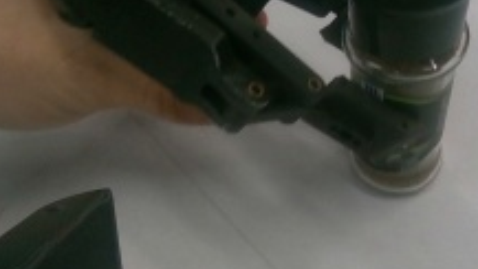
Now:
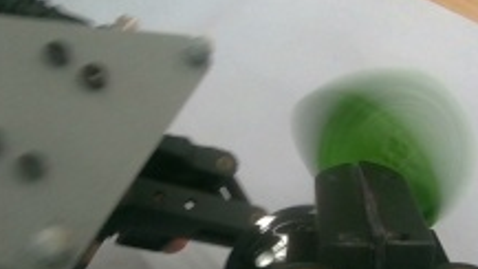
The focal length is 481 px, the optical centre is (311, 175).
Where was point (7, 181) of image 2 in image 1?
out of view
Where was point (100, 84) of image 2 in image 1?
out of view
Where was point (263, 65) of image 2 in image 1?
out of view
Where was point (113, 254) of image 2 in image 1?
hidden
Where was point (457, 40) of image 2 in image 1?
out of view
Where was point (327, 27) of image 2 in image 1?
out of view
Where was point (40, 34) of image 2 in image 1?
out of view
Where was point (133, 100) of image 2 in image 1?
out of view
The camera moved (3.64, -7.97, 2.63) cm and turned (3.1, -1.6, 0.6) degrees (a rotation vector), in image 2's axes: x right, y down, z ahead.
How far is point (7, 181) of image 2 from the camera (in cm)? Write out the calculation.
Same point in image 1: out of view, so can't triangulate
Depth ≈ 6.0 cm
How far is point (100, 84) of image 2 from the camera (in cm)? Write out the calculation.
Same point in image 1: out of view, so can't triangulate
Depth ≈ 7.2 cm
